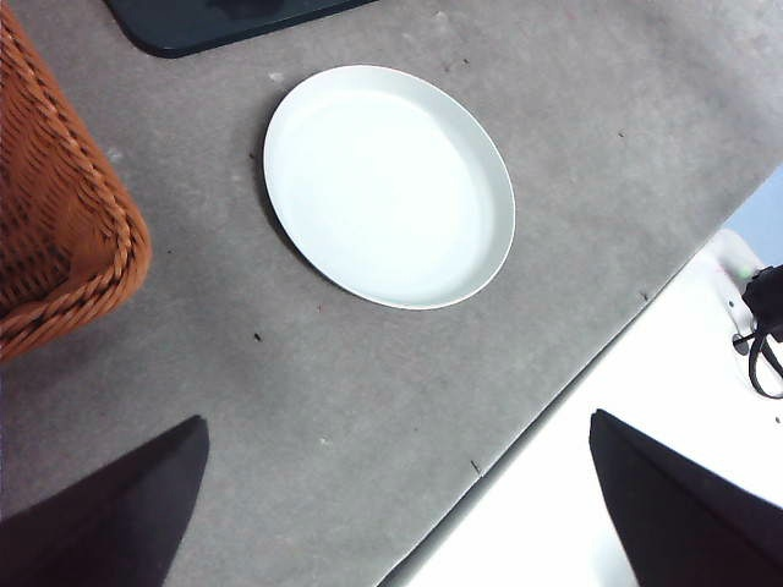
How far is the plate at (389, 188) in front of your fingers, counting only the direction they point? No need to be exact. -> For the fingertips to be even with the plate, the arm must advance 12in.
Are the gripper and the plate aligned to within 0.8in? Yes or no? -> yes
